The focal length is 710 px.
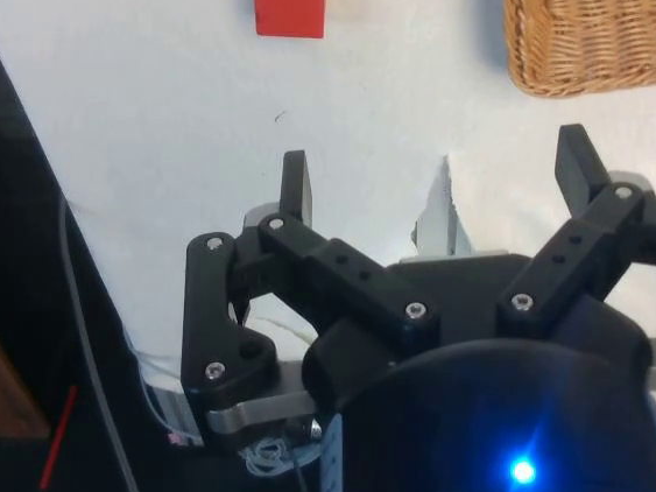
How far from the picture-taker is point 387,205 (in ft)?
2.28

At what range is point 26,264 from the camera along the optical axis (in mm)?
1380

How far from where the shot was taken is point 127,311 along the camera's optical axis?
832 millimetres

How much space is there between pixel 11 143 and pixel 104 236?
3.136 feet

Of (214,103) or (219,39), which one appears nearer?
(219,39)

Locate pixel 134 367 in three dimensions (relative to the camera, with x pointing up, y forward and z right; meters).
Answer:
(-0.198, 1.158, -0.314)

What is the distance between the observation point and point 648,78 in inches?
20.52

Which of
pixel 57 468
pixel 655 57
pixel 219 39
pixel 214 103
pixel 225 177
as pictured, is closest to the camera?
pixel 655 57

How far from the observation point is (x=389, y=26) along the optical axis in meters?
0.56

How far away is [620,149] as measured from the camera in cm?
63.5

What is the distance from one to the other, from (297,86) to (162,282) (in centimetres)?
30.4

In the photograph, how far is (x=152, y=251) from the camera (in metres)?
0.76

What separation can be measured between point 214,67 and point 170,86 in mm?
45

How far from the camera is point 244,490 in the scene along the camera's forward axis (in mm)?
1066

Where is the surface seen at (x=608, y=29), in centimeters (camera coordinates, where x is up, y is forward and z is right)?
(16.2, 53.4, 21.0)

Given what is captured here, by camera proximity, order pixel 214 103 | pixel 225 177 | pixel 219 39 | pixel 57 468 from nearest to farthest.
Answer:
pixel 219 39
pixel 214 103
pixel 225 177
pixel 57 468

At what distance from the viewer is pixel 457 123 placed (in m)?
0.62

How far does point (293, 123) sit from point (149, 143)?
0.444ft

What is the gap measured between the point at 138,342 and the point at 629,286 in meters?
0.57

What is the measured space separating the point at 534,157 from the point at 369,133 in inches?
5.97

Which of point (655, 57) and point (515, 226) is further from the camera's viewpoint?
point (515, 226)

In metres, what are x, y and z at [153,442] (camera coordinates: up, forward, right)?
(-0.303, 1.100, -0.269)

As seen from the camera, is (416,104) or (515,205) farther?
(515,205)
